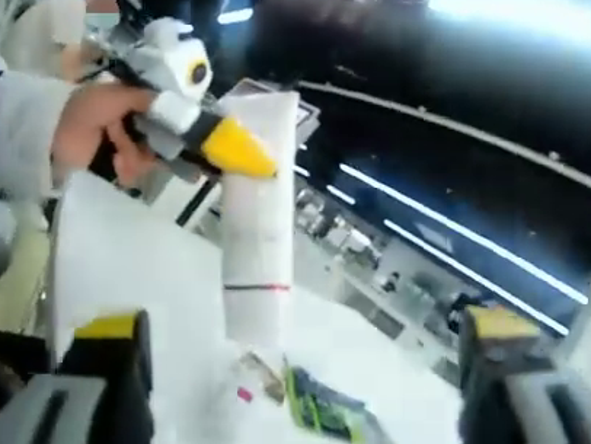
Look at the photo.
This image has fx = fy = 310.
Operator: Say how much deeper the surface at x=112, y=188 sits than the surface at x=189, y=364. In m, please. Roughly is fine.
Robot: 0.22
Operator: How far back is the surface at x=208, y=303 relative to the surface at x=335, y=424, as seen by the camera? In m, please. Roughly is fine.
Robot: 0.11
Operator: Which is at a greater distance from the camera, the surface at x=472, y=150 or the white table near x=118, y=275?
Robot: surface at x=472, y=150
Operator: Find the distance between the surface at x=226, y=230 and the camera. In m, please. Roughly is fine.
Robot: 0.19
